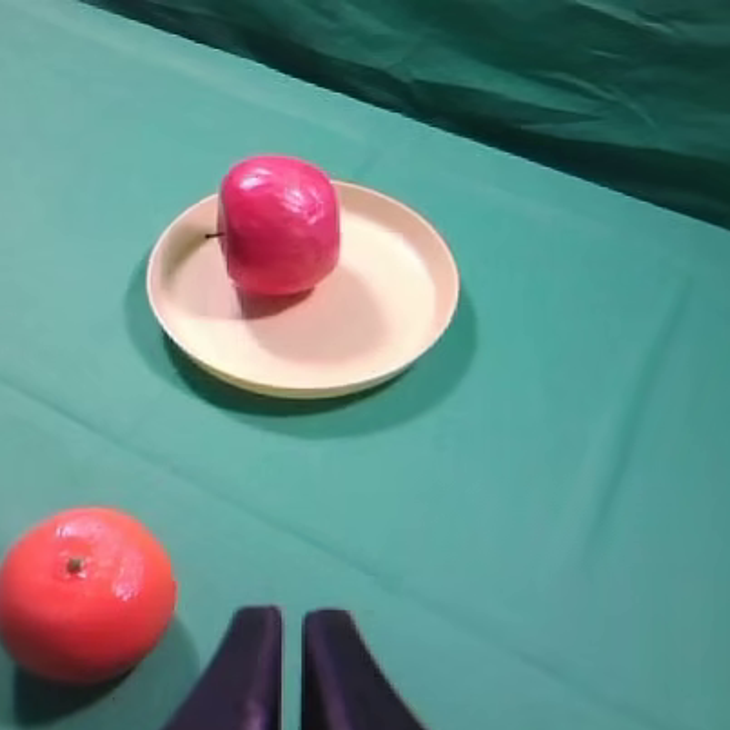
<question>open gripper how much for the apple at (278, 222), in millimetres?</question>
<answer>Best guess: 67 mm.</answer>
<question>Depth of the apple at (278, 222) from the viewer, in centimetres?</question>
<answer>About 48.3 cm from the camera.</answer>
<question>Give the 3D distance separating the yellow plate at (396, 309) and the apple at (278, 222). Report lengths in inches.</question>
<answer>About 3.9 in, straight-line.</answer>
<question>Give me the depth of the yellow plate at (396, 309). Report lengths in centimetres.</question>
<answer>Roughly 54.1 cm.</answer>
